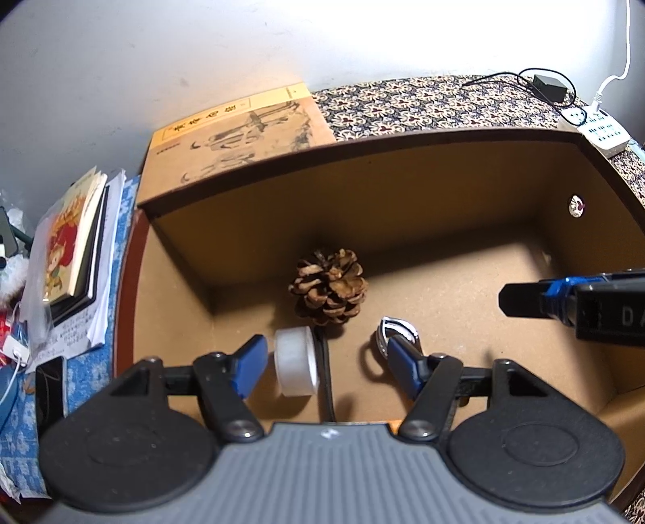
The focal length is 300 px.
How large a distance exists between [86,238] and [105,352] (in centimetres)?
16.5

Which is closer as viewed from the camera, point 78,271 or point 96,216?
point 78,271

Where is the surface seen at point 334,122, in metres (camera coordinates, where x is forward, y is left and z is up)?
(0.354, -0.003, 0.185)

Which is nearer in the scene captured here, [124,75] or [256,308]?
[256,308]

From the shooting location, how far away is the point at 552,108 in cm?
36.6

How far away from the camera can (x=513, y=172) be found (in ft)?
0.62

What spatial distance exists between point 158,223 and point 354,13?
0.40 metres

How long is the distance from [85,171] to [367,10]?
1.715 ft

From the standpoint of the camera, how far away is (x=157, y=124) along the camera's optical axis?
371 mm

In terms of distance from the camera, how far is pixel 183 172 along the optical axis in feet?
1.03

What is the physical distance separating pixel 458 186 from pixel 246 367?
0.575 ft

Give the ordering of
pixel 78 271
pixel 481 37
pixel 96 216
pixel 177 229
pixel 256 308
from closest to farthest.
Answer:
pixel 177 229, pixel 256 308, pixel 78 271, pixel 96 216, pixel 481 37

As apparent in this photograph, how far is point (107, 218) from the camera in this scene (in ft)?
1.05

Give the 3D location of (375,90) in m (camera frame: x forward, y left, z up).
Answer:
(0.397, -0.064, 0.269)

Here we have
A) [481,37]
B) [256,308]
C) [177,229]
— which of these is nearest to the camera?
[177,229]

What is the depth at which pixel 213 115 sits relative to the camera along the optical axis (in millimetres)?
374

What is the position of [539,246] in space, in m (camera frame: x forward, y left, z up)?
(0.232, -0.193, 0.020)

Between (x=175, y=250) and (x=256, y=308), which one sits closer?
(x=175, y=250)

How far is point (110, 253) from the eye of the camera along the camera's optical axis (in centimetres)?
28.7

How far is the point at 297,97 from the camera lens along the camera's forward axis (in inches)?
14.69

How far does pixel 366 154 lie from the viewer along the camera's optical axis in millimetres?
156

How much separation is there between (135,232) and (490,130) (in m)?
0.22

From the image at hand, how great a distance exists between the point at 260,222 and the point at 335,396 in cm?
12.2
